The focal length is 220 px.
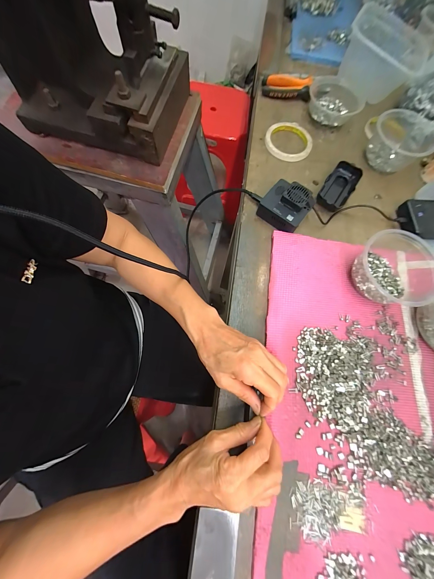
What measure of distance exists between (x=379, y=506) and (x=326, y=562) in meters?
0.09

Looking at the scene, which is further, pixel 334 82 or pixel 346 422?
pixel 334 82

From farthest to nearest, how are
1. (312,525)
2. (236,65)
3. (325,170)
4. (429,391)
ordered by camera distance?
(236,65) → (325,170) → (429,391) → (312,525)

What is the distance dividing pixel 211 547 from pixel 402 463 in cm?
26.2

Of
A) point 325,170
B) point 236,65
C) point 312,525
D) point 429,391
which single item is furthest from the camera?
point 236,65

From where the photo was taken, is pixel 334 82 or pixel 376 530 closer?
pixel 376 530

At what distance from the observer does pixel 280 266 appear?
362 millimetres

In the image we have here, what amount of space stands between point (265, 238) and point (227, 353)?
0.23m

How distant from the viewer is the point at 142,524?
8.86 inches

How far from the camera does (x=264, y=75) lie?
49.7cm

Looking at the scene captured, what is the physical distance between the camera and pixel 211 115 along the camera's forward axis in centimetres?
81.6

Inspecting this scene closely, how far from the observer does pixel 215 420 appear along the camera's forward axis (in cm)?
29.7

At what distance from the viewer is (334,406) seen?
0.970 feet

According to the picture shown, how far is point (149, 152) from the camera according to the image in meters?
0.43

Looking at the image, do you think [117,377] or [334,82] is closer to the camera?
[117,377]

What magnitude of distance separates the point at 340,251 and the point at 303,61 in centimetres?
50.9

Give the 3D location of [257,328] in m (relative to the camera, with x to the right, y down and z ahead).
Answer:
(0.065, 0.061, 0.341)

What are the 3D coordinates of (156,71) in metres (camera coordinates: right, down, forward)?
(-0.117, -0.419, 0.415)

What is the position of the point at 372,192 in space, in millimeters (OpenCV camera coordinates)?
(308, -192, 427)

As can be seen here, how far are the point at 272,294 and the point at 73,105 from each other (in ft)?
1.80

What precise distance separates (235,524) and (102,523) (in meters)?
0.15

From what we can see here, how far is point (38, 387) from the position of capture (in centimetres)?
22.4

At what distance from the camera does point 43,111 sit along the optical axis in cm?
43.2
